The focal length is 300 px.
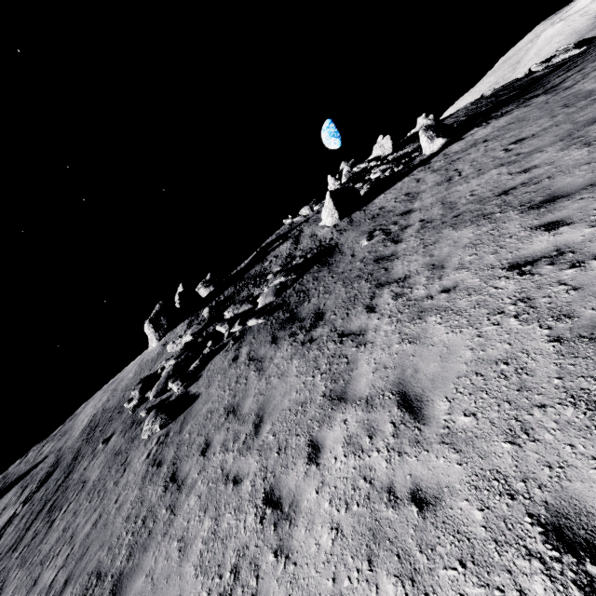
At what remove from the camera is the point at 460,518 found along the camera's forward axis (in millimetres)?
2855

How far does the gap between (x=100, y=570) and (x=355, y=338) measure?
781 cm

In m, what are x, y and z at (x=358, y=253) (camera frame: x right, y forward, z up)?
(2.63, 12.86, 1.91)

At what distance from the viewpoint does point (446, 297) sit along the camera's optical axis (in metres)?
5.98

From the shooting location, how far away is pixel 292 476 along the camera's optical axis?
5.11m

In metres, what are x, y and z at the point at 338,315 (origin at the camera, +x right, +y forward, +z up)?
(1.24, 9.15, -0.53)

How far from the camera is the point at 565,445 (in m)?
2.68

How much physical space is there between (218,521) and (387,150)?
3613cm

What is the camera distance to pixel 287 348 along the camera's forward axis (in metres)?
9.73

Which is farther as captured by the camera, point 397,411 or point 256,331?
point 256,331

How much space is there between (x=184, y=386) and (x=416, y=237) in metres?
10.7

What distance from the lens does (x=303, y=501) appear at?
4555 mm

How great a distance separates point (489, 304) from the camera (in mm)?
4906

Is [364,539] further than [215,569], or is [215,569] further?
[215,569]

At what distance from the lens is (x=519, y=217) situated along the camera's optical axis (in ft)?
20.9

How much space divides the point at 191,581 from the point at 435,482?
14.4 feet

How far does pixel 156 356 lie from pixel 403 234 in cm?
1627

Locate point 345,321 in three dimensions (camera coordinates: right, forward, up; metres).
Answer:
(1.35, 8.52, -0.68)

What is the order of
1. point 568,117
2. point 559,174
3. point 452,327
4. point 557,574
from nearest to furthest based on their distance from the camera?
point 557,574 < point 452,327 < point 559,174 < point 568,117

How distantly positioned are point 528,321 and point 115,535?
33.0ft

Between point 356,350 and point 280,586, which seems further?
point 356,350

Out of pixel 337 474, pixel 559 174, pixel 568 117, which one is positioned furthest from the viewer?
pixel 568 117

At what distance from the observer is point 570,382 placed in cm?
307
